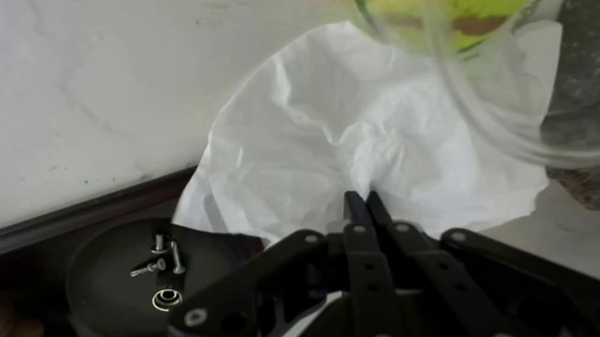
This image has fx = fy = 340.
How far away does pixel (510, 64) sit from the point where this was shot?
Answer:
~176 mm
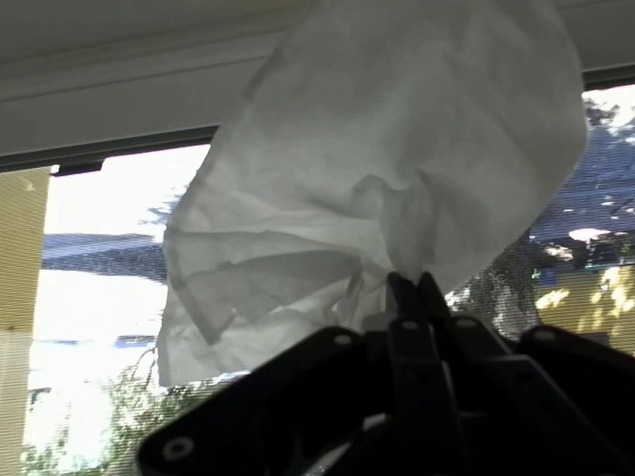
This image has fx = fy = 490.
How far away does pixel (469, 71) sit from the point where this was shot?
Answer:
~156 mm
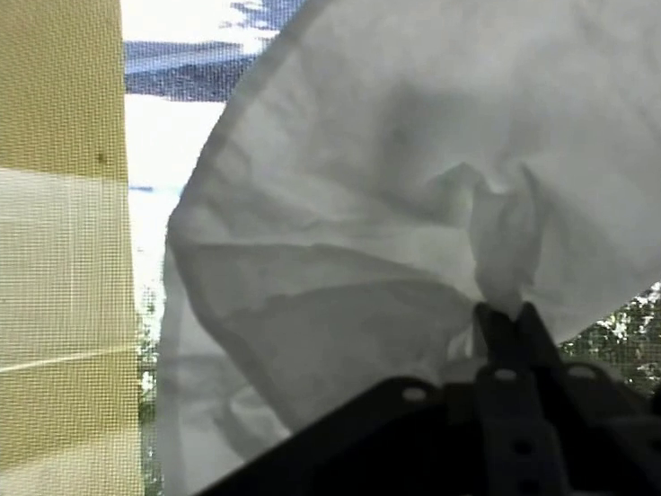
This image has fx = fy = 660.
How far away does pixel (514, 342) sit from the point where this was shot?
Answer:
~139 mm
